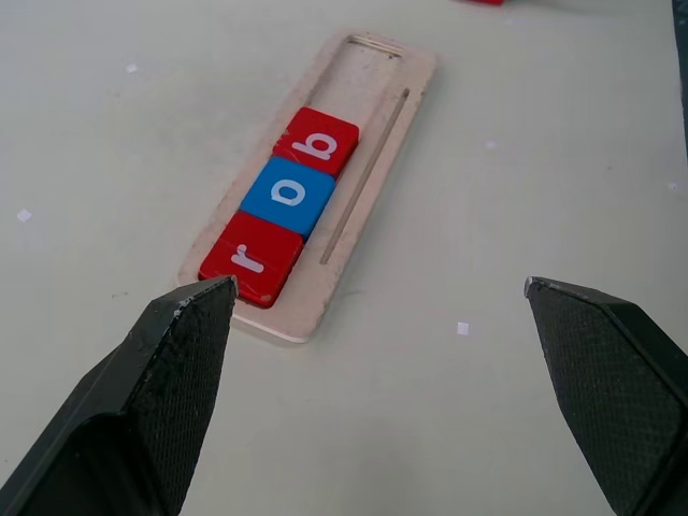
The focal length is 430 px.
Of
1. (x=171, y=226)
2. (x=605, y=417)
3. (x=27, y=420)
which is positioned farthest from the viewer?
(x=171, y=226)

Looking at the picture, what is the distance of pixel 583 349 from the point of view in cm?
8.0

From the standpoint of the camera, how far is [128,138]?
0.19 m

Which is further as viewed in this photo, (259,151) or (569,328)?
(259,151)

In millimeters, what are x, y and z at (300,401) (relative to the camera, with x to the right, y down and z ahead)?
(-15, 50, 147)

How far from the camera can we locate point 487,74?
22.0 centimetres

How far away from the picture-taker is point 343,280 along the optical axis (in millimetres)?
168

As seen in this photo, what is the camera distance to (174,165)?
0.18m

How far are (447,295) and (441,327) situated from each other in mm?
14

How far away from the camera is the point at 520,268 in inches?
6.85

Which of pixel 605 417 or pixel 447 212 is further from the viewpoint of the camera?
pixel 447 212

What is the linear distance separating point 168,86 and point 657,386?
0.22 meters

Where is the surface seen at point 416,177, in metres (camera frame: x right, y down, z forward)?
(0.033, -0.036, 0.191)

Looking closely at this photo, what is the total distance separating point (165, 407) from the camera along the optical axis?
0.07 meters

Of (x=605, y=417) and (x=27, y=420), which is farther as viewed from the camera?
(x=27, y=420)

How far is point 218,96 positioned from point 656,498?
0.680 ft

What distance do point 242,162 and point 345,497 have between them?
13.6 cm

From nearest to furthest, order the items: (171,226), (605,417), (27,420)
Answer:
(605,417) → (27,420) → (171,226)

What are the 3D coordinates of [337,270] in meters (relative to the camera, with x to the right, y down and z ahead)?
(-0.003, 0.005, 0.168)

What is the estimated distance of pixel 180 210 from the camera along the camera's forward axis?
17.2 cm

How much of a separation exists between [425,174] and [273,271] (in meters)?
0.08

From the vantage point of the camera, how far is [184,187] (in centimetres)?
17.7

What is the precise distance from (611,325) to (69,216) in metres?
0.19
